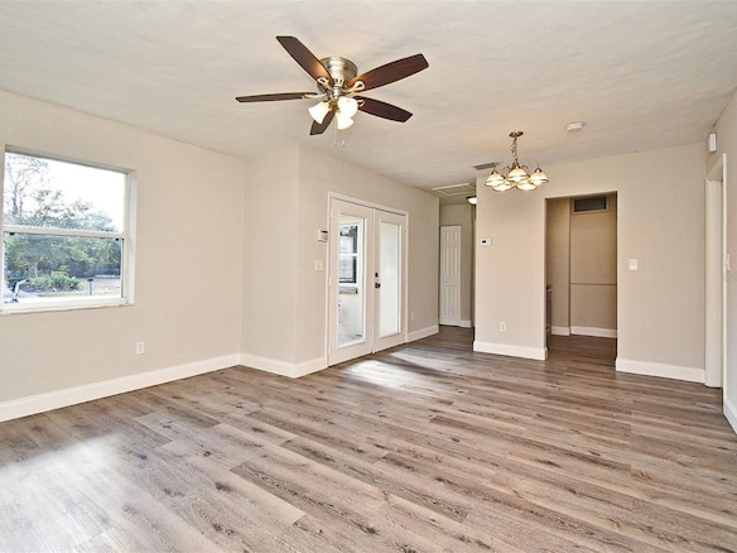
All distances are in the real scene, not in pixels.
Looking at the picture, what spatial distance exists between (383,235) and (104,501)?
14.6 feet

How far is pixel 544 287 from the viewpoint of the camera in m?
5.07

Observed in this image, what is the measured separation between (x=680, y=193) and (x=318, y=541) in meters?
4.91

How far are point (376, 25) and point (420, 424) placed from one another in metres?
2.72

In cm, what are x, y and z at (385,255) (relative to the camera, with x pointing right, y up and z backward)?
(26, 32, -580)

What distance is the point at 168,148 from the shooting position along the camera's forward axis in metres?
3.95

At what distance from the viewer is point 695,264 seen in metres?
4.13

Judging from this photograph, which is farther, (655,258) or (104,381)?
(655,258)

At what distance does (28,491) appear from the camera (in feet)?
6.63

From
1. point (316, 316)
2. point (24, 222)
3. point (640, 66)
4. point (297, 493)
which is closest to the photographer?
point (297, 493)

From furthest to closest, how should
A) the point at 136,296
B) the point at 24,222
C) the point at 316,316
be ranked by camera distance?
the point at 316,316 → the point at 136,296 → the point at 24,222

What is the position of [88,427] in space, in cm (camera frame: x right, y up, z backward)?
(-212, -114, -283)

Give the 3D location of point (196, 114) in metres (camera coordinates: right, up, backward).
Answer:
(-1.53, 1.44, -3.33)

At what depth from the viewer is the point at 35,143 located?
10.0 feet

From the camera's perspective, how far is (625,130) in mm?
3717

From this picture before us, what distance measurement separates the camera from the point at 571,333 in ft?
23.3

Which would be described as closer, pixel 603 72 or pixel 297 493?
pixel 297 493

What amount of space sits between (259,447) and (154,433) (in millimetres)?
853

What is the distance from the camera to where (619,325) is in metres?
4.60

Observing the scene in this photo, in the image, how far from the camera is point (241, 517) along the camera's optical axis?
1852 millimetres

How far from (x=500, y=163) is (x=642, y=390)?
9.76ft

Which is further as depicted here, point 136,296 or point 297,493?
point 136,296

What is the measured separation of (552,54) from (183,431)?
11.9 ft
